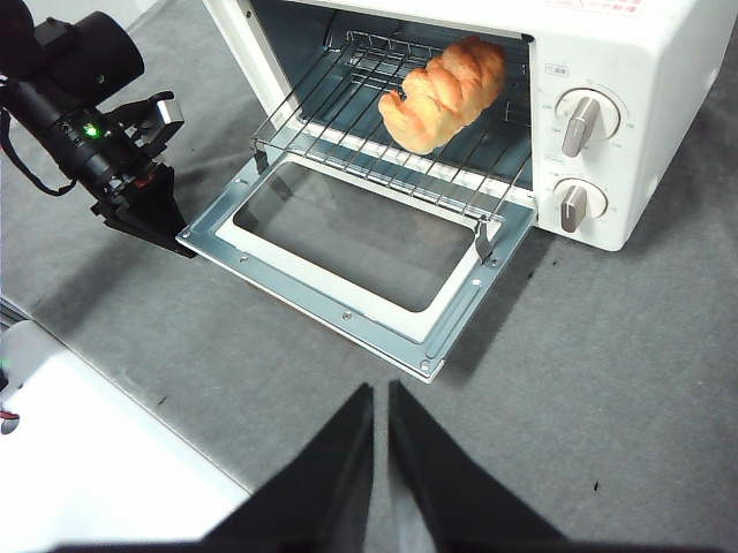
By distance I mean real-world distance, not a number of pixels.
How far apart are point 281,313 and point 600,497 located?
0.292m

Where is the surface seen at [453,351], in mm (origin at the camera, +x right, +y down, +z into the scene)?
(60, 62, 413)

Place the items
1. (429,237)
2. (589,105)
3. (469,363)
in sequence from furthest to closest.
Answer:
(429,237)
(469,363)
(589,105)

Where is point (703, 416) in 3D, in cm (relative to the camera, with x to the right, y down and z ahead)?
(21.3, 9.3, 34.2)

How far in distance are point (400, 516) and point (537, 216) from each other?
0.351 metres

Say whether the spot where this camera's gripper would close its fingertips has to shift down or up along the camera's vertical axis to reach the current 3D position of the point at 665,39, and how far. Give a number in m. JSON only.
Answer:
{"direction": "up", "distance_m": 0.141}

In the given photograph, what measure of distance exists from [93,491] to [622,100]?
1.571 feet

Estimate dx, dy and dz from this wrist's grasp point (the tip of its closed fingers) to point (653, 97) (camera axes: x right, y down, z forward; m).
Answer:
(0.140, -0.121, 0.145)

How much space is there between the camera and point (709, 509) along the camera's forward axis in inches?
12.37

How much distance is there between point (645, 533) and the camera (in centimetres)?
31.7

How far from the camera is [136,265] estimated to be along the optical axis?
560 millimetres

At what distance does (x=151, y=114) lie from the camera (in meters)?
0.459

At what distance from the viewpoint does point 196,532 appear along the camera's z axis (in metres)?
0.391

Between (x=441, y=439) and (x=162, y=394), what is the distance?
17.00 inches

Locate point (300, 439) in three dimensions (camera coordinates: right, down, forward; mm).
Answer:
(-61, 129, 408)

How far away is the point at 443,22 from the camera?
312mm

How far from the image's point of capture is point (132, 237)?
1.921 feet

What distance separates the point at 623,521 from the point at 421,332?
0.173 meters

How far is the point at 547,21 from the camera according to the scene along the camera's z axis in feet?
0.894

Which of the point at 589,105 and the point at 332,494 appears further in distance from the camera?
the point at 589,105

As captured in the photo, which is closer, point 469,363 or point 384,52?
point 469,363

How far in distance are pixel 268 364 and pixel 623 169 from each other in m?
0.314

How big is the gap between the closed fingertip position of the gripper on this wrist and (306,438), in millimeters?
307

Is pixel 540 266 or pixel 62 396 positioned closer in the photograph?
pixel 540 266

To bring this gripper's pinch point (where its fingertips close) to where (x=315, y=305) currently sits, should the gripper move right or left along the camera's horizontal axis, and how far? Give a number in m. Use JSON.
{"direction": "left", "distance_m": 0.052}

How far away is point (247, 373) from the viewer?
0.454 m

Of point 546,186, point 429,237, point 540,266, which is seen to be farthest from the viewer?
point 429,237
